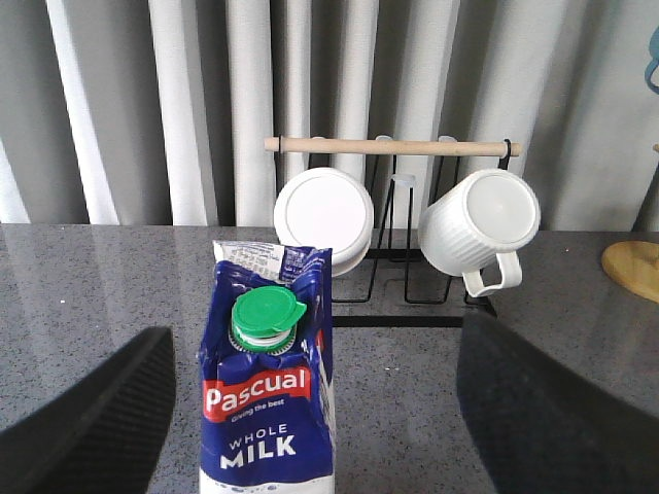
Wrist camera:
> Judging from the image, how far is the milk located at (270, 402) from pixel (287, 440)? Tell me briefly.
The estimated distance from pixel (287, 440) to the milk located at (270, 402) is 2.4cm.
> Guess how far the milk located at (270, 402) is from the lens. Tell me briefly.
From the viewpoint of this photo, the milk located at (270, 402) is 23.5cm away.
> Tell me the distance from the viewpoint to pixel (389, 120). Tell me briefly.
The estimated depth of pixel (389, 120) from the camera is 63.0cm.
> I need to know: is pixel (544, 278) nearer the camera than pixel (363, 334) is? (Y/N)
N
> Can you tell me which is farther away, pixel (363, 36) or pixel (238, 434)? Tell me briefly.
Of pixel (363, 36) and pixel (238, 434), the one farther from the camera is pixel (363, 36).
